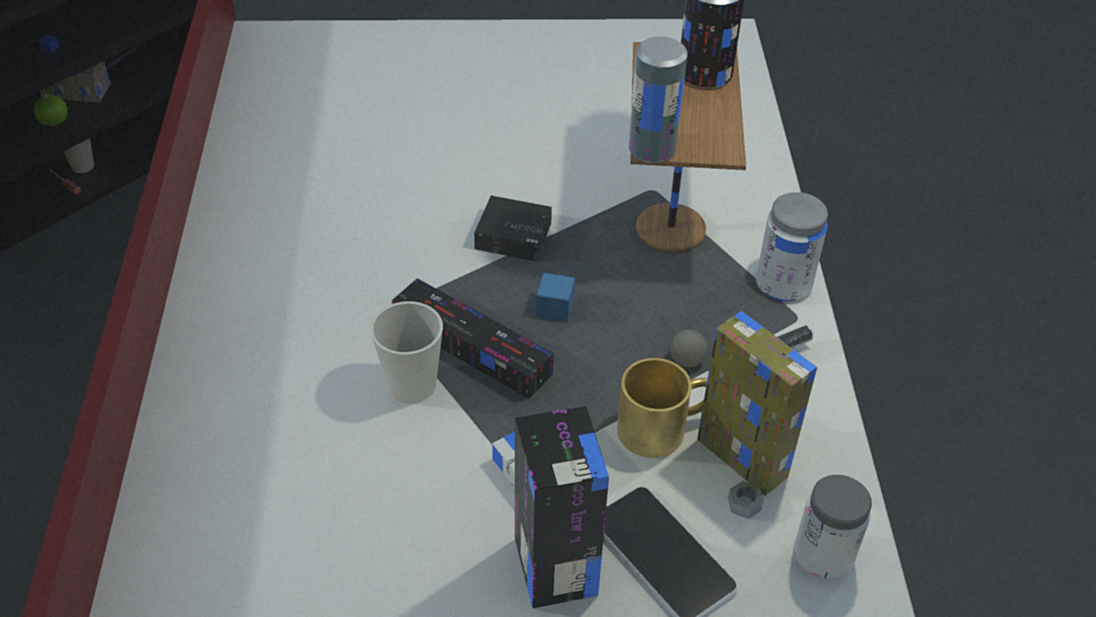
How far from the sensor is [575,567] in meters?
1.183

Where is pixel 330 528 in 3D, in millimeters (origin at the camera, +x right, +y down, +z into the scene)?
(-223, 225, 1279)

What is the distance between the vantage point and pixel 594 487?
1094 mm

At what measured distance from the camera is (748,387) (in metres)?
1.244

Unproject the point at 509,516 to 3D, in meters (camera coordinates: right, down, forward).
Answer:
(-0.040, 0.215, 1.294)

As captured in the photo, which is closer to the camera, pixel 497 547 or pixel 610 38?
pixel 497 547

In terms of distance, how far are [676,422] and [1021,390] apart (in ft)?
4.217

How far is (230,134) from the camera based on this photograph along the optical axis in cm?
172.0

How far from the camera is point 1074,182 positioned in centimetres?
277.7

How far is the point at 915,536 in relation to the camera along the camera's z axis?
212.2 centimetres

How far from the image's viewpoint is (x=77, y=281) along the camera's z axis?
2505 mm

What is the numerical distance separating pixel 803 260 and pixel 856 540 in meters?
0.381

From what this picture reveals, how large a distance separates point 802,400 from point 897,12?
2.282 metres

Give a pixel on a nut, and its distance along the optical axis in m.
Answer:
[748,493], 1.310 m

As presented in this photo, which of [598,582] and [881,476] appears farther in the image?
[881,476]

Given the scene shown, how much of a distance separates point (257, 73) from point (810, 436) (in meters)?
0.970

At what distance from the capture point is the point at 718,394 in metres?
1.291

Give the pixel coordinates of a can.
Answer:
(657,98)

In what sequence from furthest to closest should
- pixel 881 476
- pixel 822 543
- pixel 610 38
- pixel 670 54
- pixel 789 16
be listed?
pixel 789 16
pixel 881 476
pixel 610 38
pixel 670 54
pixel 822 543
